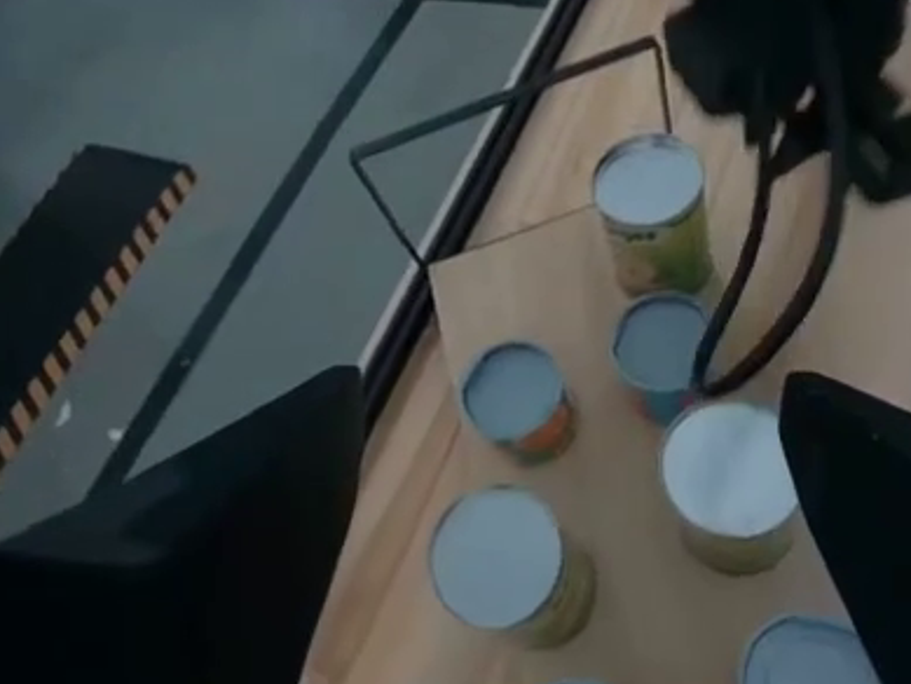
### How much more forward travel do the fingers need to be level with the blue-topped can near (659, 333)? I need it in cm.
~31.5 cm

### How much left-right adjustment before the fingers are lined up with the blue-topped can near (659, 333)? I need it in cm.
right by 7.1 cm

